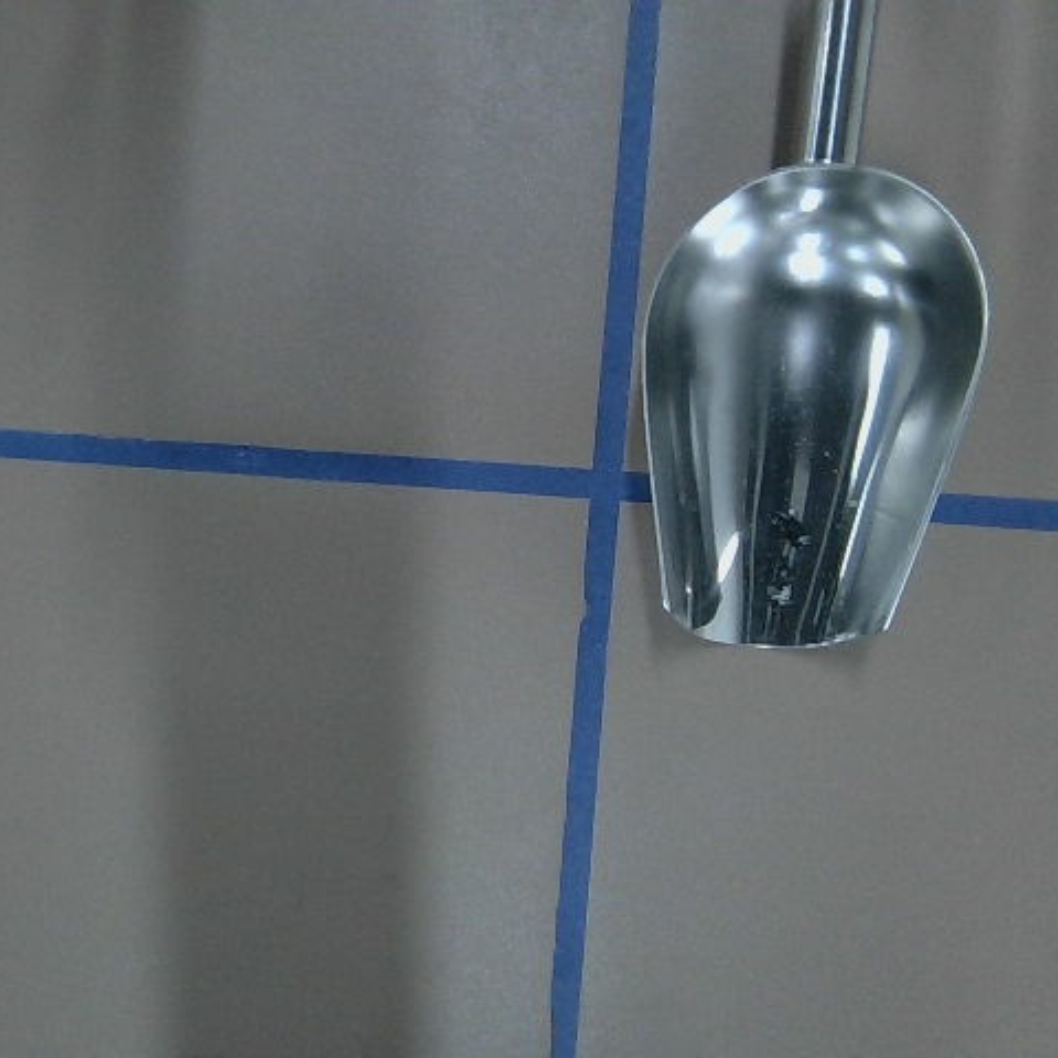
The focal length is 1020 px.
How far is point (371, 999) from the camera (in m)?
0.35
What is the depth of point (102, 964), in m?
0.35
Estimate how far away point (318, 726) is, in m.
0.34
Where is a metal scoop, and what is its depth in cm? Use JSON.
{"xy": [818, 309], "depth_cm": 28.7}
